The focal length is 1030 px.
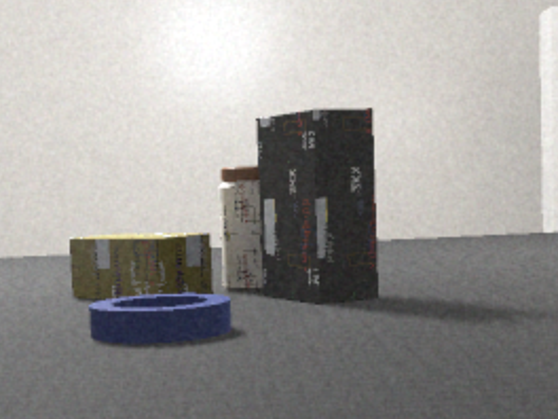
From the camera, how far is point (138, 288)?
39.72 inches

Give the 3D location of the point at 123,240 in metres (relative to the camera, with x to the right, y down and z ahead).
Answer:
(-0.155, 0.030, 1.019)

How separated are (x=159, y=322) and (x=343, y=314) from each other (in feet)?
0.610

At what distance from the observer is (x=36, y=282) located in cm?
127.7

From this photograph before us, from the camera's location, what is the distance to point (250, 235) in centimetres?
104.8

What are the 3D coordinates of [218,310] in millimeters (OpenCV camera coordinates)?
(-45, 75, 768)

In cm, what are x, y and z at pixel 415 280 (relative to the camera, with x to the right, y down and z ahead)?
(14.6, 7.6, 111.5)

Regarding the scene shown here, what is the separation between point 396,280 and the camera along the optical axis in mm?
1123

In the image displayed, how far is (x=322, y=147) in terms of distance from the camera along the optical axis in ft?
3.054

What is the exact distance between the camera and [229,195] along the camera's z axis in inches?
41.55

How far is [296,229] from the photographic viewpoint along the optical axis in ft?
3.139

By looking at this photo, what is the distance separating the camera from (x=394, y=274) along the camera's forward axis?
1.195 m

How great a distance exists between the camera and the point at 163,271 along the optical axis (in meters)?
0.997

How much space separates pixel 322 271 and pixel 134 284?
20.1 cm
